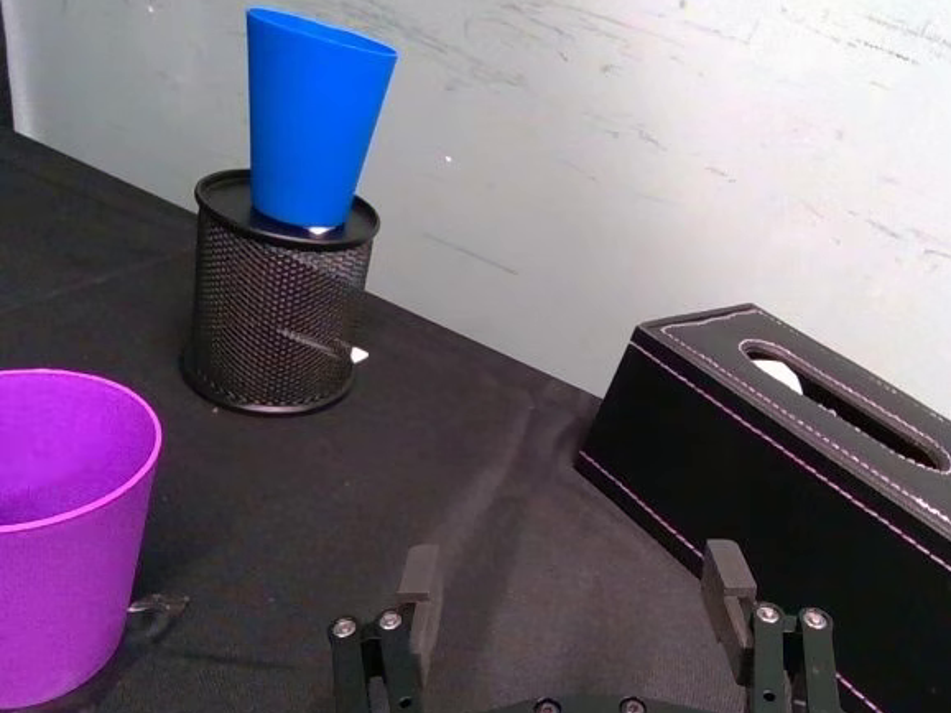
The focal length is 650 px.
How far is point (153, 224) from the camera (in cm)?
46.1
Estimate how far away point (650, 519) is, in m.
0.34
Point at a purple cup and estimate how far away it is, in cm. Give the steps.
Position in the image: (78, 435)
Opposite edges: (80, 374), (80, 684)
Apparent size = 684 − 374 = 310 px
Actual size ≈ 9.3 cm
Distance from the camera = focal length × actual size / apparent size = 650 × 9.3 / 310 = 19.5 cm
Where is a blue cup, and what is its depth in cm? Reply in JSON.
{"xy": [320, 78], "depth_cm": 25.9}
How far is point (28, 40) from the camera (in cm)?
84.6
